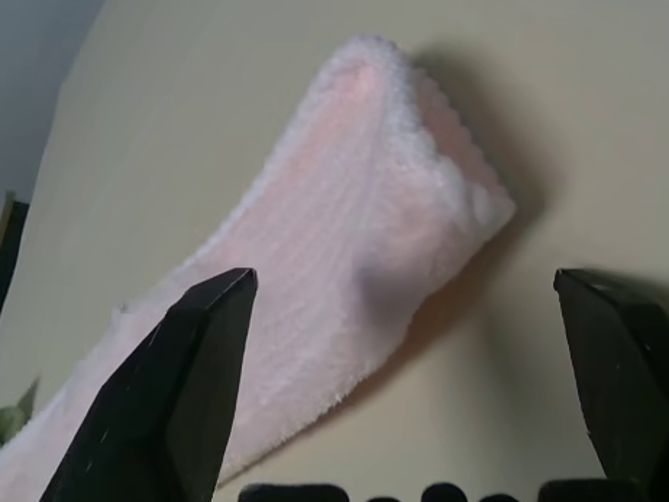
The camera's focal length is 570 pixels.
When pixel (171, 391) and pixel (532, 456) are compared by camera distance, the farther is pixel (532, 456).
In camera coordinates, pixel (429, 67) has a depth of 198 mm.
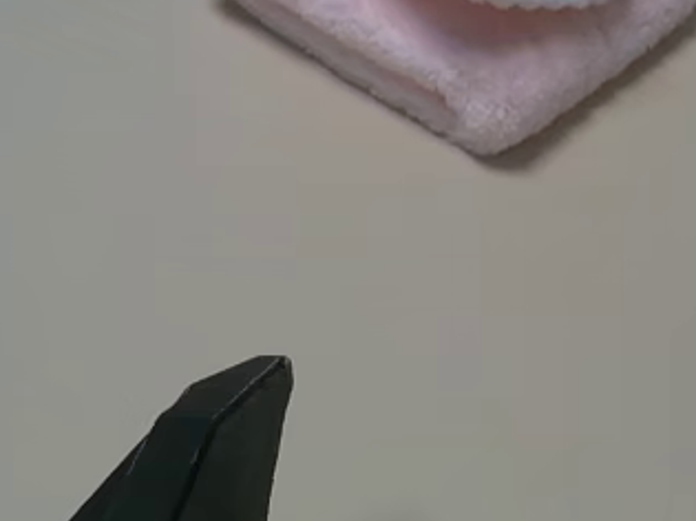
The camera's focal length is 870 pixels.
When pixel (635, 451) and pixel (518, 201) are compared by camera distance, the farther is pixel (518, 201).
In camera coordinates, pixel (306, 206) has a depth of 228 mm.
